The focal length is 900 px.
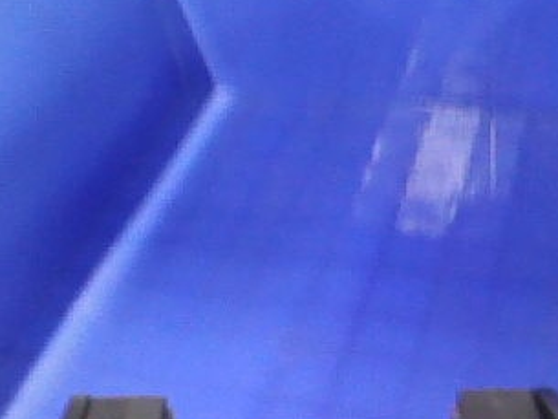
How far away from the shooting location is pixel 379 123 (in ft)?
1.958

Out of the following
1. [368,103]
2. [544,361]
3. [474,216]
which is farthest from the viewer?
[368,103]

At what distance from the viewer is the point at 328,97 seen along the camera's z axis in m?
0.625

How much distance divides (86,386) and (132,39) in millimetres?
232

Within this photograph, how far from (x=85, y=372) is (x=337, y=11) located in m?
0.274

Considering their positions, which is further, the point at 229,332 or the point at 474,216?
the point at 474,216

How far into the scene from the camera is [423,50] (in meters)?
0.578

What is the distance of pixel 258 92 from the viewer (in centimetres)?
64.4

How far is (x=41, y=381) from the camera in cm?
47.6

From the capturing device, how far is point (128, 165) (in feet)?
1.945

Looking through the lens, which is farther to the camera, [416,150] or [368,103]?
[368,103]

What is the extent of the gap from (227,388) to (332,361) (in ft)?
0.177

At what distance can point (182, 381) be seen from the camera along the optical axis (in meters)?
0.463

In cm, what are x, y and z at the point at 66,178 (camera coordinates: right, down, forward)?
(-12.3, -1.8, 53.4)

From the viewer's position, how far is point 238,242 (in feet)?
1.752

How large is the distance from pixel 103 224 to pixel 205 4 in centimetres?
16.7

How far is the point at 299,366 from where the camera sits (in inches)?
18.03

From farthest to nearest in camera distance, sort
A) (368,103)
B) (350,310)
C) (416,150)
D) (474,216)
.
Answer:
(368,103) > (416,150) > (474,216) > (350,310)

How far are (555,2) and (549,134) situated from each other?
0.265ft

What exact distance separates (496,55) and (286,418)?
0.268 metres

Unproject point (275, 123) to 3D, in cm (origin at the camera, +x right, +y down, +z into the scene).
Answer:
(-0.2, -5.9, 61.7)

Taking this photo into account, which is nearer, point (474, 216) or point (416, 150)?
point (474, 216)

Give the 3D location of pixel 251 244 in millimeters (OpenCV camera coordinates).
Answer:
(-16, 20, 531)
